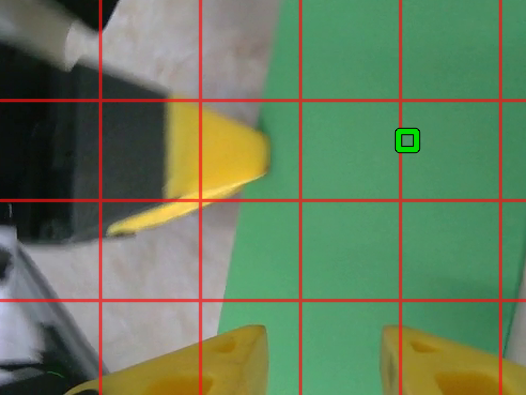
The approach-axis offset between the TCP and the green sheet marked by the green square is 76 mm.
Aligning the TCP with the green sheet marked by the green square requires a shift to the right.
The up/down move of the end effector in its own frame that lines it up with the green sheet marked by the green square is 21 mm up.
